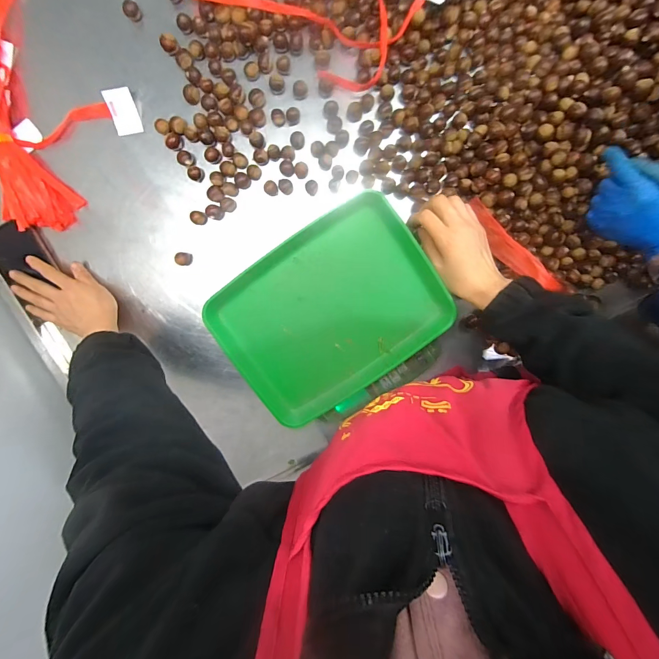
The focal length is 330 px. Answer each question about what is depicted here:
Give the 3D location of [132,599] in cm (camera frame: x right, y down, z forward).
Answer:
(-12.0, 16.3, 21.4)

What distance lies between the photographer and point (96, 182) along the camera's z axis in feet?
1.706

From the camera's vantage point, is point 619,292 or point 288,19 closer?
point 288,19

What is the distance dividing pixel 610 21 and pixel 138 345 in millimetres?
794

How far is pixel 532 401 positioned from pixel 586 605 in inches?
5.65

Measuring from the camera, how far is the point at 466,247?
0.399 metres

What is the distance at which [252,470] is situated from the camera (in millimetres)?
595

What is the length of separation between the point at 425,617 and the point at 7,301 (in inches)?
27.01

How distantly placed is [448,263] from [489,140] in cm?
23.8

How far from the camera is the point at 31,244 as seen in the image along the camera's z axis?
52.3cm

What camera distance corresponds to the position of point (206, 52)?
47.1 centimetres

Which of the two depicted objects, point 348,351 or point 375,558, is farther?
point 348,351

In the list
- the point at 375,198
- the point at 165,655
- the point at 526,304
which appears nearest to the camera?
the point at 165,655

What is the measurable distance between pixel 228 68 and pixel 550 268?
0.592 metres

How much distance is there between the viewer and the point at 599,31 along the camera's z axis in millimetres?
432

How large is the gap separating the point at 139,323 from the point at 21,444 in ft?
0.738

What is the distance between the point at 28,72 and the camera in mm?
486

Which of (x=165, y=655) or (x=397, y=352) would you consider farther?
(x=397, y=352)

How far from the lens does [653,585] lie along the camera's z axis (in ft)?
0.485

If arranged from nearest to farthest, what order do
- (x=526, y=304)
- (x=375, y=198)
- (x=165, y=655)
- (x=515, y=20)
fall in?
(x=165, y=655) → (x=526, y=304) → (x=375, y=198) → (x=515, y=20)

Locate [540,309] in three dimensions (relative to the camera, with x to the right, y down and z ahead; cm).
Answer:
(22.8, -2.4, 35.7)

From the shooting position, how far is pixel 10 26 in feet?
1.549

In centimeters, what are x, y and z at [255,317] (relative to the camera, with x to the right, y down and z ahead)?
(-10.3, -1.9, 46.1)
